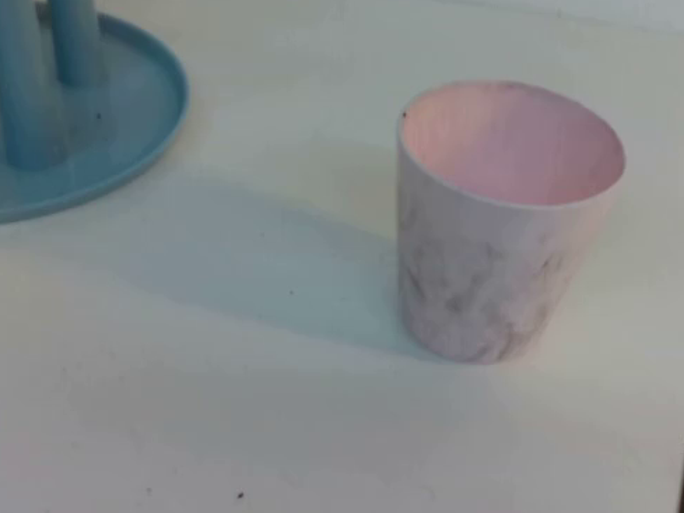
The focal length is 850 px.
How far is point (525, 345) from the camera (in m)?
0.315
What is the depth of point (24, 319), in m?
0.302
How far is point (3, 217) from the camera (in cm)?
33.8
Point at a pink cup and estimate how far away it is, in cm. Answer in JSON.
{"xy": [501, 218], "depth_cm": 25.3}
